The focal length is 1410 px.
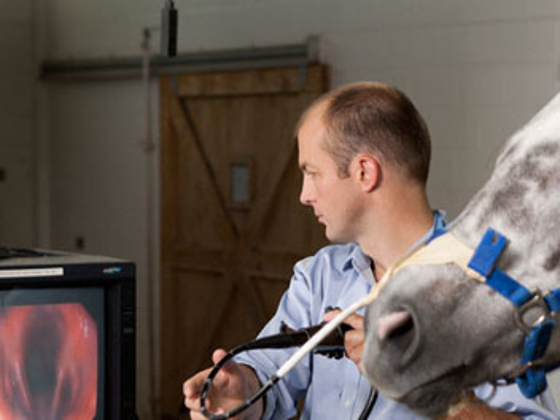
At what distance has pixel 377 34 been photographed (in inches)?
271

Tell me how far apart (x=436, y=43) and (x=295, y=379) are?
4595mm

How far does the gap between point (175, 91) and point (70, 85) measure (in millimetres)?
1410

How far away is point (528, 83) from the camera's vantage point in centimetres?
598

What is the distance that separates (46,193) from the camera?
9.91 m

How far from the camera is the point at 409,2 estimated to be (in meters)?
6.68

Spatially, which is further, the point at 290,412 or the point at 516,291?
the point at 290,412

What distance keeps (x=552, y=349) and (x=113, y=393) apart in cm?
142

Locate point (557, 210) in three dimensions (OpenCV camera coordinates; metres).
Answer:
(0.26, 0.00, 1.30)

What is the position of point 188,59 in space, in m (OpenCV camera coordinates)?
(-0.52, -0.86, 8.20)

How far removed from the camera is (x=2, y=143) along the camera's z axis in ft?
32.2

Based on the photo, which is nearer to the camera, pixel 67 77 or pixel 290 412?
pixel 290 412

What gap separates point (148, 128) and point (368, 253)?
22.0 ft

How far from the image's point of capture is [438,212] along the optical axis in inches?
81.2

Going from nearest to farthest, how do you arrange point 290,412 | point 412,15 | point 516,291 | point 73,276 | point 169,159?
1. point 516,291
2. point 290,412
3. point 73,276
4. point 412,15
5. point 169,159

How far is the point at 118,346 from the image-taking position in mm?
2586

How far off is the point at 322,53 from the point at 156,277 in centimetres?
215

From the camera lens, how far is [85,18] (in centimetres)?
930

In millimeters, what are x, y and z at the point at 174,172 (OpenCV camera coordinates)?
(-625, -220, 8439)

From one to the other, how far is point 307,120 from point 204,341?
629cm

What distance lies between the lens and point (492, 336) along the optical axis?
1.27 meters

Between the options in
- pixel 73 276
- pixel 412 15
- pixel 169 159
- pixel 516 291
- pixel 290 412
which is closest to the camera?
pixel 516 291

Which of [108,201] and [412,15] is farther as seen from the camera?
[108,201]
